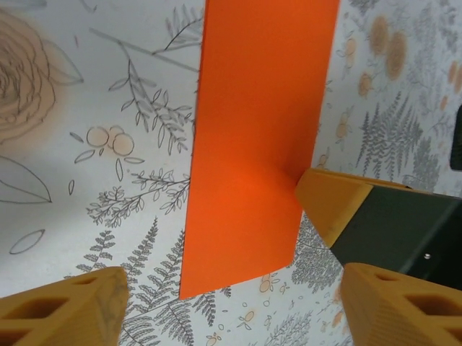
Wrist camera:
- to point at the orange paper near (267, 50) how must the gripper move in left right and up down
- right: 1.8 cm, up: 6.6 cm
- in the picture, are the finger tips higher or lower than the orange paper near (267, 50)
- lower
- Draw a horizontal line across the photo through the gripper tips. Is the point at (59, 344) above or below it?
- below
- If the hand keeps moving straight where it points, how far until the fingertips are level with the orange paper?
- ~9.6 cm
